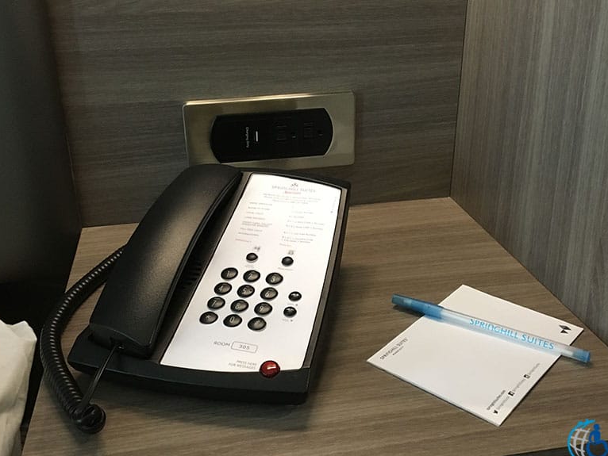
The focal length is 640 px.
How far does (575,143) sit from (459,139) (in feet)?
0.79

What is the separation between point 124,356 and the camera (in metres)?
0.47

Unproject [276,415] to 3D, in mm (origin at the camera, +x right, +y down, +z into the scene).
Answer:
(-20, 134, 462)

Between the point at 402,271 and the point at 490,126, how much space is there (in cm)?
19

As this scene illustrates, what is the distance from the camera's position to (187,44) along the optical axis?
683 mm

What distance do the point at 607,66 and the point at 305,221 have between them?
0.27 m

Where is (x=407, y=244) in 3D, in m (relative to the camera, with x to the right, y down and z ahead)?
(0.11, 0.02, 0.70)

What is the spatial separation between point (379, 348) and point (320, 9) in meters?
0.38

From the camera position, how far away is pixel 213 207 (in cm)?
57

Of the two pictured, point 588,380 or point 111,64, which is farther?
point 111,64

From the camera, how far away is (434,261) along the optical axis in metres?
0.67

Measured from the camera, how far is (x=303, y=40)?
0.71m

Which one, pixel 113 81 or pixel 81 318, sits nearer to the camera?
pixel 81 318

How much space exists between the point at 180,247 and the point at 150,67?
0.26m

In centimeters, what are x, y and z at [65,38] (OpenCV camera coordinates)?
(-25, -20, 66)

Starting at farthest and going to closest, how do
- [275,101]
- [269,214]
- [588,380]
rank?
[275,101] → [269,214] → [588,380]

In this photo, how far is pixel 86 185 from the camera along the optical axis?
731 mm

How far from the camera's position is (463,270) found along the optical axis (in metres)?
0.65

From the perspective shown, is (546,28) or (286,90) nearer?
(546,28)

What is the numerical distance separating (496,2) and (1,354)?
1.93 ft

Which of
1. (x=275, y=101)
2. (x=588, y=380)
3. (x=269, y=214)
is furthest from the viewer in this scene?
(x=275, y=101)

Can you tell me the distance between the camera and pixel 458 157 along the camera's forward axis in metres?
0.78

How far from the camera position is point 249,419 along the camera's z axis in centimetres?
46
